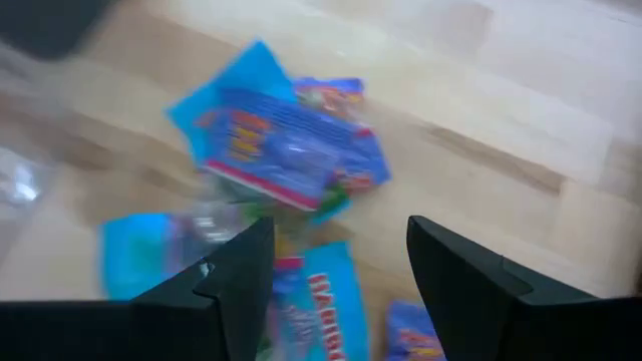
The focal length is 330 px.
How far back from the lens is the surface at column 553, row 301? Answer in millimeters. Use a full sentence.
Measured from the camera, the surface at column 553, row 301 is 57 mm away.
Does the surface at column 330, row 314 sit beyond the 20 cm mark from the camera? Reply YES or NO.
NO
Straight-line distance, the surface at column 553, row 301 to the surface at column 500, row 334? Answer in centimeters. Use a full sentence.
The distance from the surface at column 553, row 301 to the surface at column 500, row 334 is 1.3 cm.
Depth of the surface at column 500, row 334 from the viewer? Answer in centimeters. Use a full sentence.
The estimated depth of the surface at column 500, row 334 from the camera is 6.4 cm.
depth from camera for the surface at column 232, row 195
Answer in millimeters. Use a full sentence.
From where the picture was taken, the surface at column 232, row 195 is about 175 mm away.
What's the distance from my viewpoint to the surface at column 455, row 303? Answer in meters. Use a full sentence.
From the lens, the surface at column 455, row 303 is about 0.079 m away.
